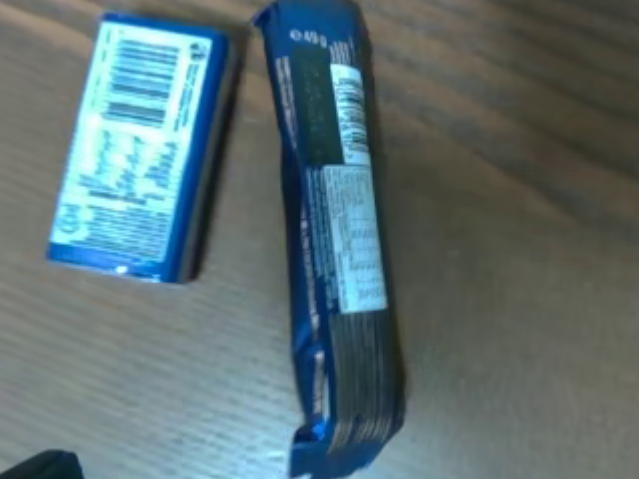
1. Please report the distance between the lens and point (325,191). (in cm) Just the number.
18.0
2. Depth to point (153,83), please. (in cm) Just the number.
19.6
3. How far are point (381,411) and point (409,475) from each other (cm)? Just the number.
3.1
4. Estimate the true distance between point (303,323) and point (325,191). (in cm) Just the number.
3.7
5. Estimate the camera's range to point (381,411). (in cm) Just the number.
18.1
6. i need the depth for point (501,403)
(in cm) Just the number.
19.7
